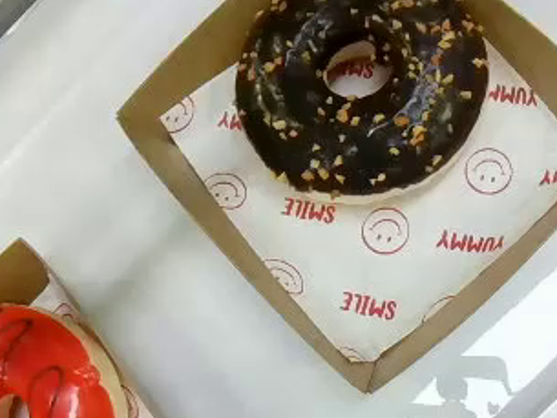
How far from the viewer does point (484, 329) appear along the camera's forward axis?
0.742 ft

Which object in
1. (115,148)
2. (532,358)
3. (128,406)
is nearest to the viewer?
(532,358)

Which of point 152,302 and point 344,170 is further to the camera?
point 152,302

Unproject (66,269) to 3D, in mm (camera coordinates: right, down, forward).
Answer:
(-90, 25, 270)

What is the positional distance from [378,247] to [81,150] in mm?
137

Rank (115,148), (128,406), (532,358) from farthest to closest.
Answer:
(115,148) → (128,406) → (532,358)

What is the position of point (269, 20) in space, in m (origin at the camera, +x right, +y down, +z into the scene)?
(-0.003, -0.071, 0.243)

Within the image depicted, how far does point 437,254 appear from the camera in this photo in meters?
0.236

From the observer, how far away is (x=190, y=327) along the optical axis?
25.2cm

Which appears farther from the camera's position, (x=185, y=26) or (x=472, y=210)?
(x=185, y=26)

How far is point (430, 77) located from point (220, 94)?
0.095m

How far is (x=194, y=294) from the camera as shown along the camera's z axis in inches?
10.04

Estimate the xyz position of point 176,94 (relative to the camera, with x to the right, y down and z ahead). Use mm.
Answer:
(-42, -48, 270)

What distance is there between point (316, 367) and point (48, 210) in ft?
0.447

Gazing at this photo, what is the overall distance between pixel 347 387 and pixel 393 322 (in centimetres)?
2.9

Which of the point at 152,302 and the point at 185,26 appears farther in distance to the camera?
the point at 185,26

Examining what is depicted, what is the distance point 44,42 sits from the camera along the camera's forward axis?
0.299 metres

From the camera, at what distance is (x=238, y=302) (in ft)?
0.821

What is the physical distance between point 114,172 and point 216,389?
102mm

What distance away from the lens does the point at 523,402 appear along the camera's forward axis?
21.4 centimetres

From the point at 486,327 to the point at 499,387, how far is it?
0.022 meters

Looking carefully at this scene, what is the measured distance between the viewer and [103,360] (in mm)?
238

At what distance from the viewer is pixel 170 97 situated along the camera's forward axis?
271 millimetres
